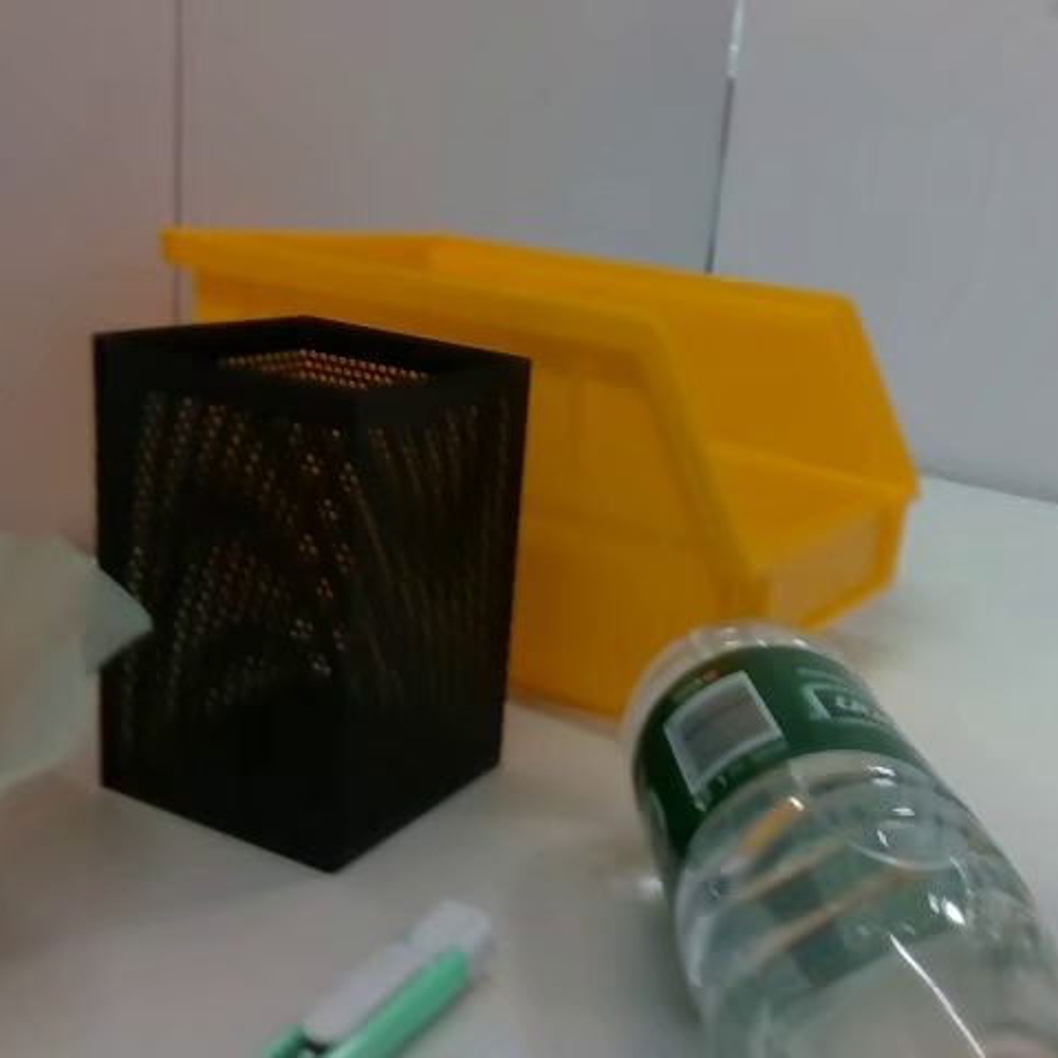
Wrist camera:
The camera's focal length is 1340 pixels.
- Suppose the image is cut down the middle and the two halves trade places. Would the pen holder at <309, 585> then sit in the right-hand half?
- Yes
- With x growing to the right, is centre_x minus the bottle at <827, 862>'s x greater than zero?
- No
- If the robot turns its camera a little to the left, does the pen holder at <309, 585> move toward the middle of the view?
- Yes
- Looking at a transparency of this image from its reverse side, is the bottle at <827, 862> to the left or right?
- Left
